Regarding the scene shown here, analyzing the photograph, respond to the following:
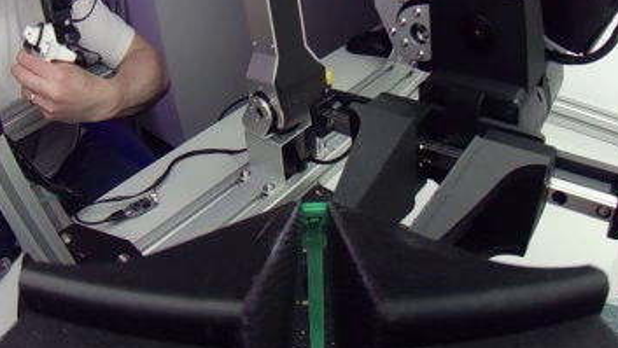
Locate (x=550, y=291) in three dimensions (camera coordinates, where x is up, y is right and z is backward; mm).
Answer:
(-15, 28, -39)

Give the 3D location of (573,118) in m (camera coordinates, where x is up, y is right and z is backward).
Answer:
(0.078, 0.452, -0.570)

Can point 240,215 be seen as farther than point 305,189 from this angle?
No

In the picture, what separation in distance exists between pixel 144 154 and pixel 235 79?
58.7 centimetres

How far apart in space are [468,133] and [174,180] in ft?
1.49

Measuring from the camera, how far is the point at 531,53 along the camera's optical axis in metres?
0.14

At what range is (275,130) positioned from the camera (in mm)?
431

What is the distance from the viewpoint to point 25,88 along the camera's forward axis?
0.43 metres

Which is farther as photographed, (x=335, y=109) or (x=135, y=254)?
(x=135, y=254)

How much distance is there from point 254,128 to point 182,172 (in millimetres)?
168

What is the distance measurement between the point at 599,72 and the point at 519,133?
0.57 meters

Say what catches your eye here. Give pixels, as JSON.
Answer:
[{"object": "tie", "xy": [314, 270]}]

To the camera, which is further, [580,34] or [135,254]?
[135,254]

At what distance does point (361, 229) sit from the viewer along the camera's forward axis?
0.257ft

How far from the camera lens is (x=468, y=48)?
0.501 feet

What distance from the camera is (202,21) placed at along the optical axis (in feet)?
4.48

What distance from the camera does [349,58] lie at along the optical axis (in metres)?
0.81

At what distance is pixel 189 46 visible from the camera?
1.39 m
